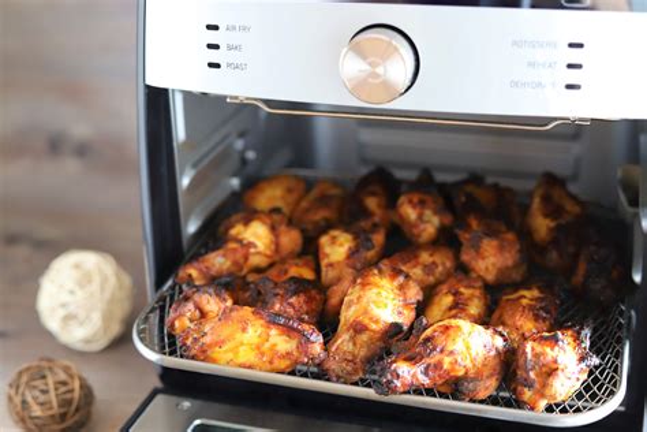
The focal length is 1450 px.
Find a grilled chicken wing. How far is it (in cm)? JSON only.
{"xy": [253, 341], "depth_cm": 79.9}
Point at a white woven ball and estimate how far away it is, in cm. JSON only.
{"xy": [85, 300], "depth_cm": 93.9}
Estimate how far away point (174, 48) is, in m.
0.81
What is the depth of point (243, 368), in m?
0.80
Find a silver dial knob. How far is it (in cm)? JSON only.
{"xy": [378, 64], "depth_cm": 76.8}
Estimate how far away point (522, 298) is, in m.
0.84
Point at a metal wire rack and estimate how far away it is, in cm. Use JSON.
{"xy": [493, 406], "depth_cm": 76.4}
